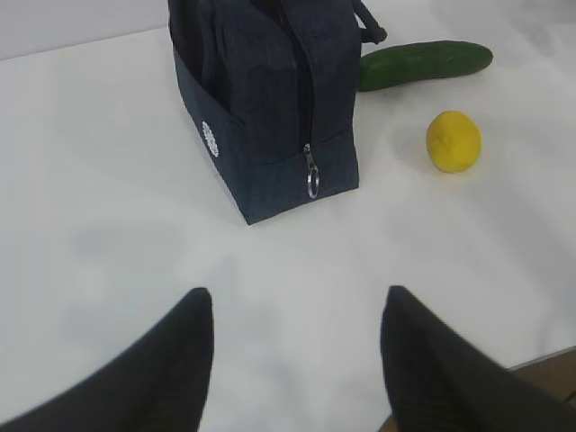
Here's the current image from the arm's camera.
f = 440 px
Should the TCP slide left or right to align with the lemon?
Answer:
right
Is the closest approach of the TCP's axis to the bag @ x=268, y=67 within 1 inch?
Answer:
no
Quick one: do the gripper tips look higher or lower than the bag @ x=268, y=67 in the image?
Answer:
lower
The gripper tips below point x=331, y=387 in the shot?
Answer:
no
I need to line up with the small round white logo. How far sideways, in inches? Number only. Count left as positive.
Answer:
+2.8
